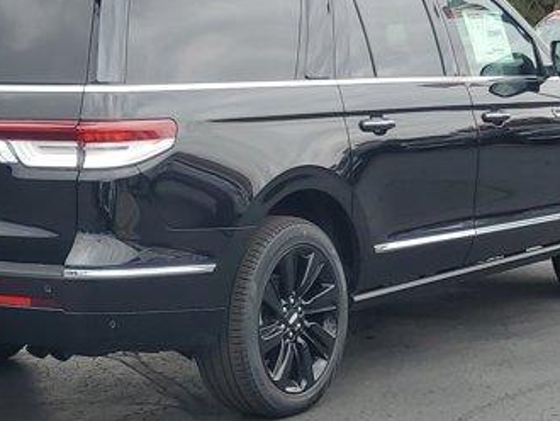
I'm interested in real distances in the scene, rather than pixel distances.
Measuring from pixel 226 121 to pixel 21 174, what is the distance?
81 centimetres

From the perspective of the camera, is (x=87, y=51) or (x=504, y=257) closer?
(x=87, y=51)

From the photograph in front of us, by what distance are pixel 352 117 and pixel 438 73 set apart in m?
0.83

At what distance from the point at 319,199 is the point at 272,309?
541 millimetres

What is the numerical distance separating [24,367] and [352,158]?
1.93 m

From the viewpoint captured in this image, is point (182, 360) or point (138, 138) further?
point (182, 360)

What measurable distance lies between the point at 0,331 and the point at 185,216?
77 centimetres

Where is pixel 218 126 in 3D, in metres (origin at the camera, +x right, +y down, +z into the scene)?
(-0.23, -0.31, 4.46)

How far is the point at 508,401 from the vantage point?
515 cm

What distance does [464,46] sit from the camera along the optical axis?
6002 millimetres

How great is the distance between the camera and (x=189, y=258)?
437 centimetres

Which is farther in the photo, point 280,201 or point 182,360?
point 182,360

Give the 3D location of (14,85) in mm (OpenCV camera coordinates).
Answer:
(-949, -444, 4225)

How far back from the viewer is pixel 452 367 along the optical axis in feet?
18.6

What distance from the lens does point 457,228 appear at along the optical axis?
580 cm

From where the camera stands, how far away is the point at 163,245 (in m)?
4.29

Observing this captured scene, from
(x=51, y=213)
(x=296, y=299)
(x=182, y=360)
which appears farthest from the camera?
(x=182, y=360)

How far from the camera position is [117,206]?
13.7 ft

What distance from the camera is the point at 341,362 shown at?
5745 mm

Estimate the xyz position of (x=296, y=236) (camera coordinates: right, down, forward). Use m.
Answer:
(0.06, 0.10, 4.80)

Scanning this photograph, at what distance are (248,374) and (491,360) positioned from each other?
161 cm

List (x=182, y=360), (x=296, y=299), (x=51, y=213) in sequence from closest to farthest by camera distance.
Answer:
(x=51, y=213) < (x=296, y=299) < (x=182, y=360)

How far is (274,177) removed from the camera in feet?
15.2
